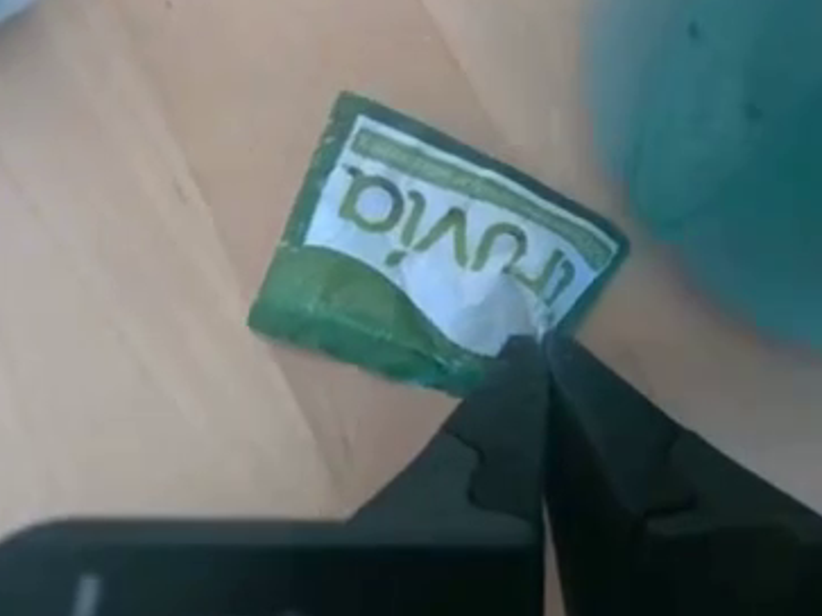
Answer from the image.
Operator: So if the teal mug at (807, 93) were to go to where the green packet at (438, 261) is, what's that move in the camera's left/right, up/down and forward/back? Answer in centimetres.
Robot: 3.5 left, 1.5 down, 4.7 forward
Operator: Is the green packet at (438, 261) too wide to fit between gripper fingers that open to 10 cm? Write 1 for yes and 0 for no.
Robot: 0
